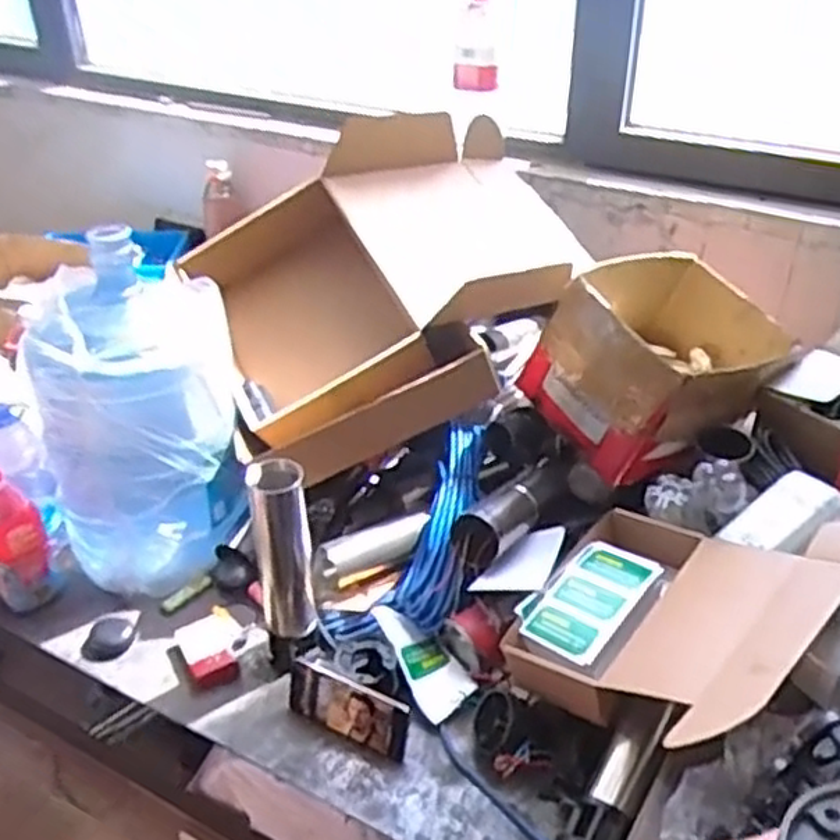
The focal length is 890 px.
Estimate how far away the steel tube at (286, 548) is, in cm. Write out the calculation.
Opposite edges: (272, 457), (293, 639)
True span ≈ 22.3 cm
Span in the image = sqrt((293 - 272)^2 + (639 - 457)^2) = 183 px
Depth = focal length * true span / span in the image = 890 * 22.3 / 183 = 108.5 cm
